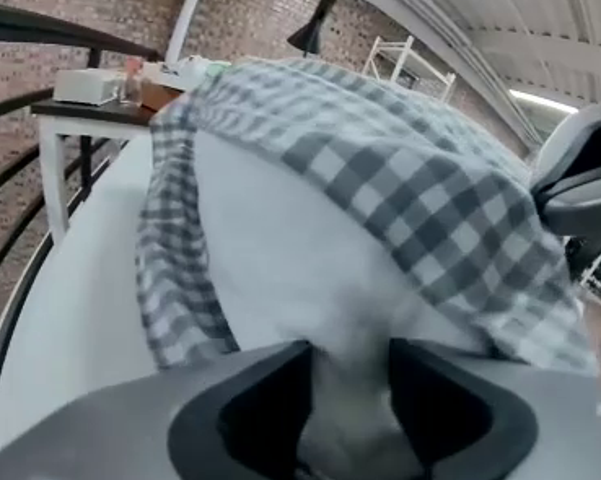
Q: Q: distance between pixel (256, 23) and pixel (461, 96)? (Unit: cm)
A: 356
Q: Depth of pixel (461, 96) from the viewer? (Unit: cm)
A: 334
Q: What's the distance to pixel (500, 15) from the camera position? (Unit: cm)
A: 170
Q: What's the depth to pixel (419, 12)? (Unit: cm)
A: 213
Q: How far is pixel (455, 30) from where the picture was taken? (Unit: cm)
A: 213
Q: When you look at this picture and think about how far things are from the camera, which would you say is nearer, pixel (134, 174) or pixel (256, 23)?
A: pixel (134, 174)
